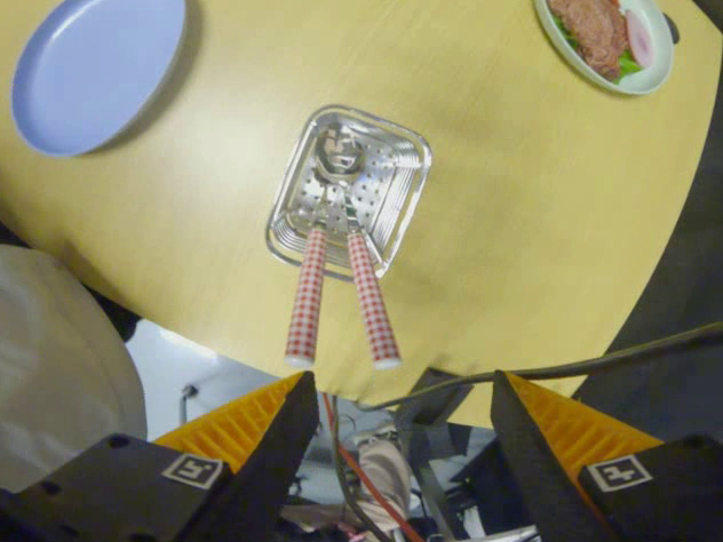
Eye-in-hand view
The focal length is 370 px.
### Judging from the image, how far is the spot at x=280, y=305 from the desk seen at x=481, y=152 in centimeters? A rough figure will do. Just the number.
24

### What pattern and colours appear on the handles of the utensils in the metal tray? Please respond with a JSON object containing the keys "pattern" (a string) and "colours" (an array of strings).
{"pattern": "checkered", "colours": ["red", "white"]}

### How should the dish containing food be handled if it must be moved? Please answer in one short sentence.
Grasp it by the rim and keep it level so that the food does not spill.

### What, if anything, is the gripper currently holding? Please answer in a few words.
Nothing; it is empty.

### closer one? the desk seen at x=481, y=152 / the spot at x=510, y=302
desk seen at x=481, y=152

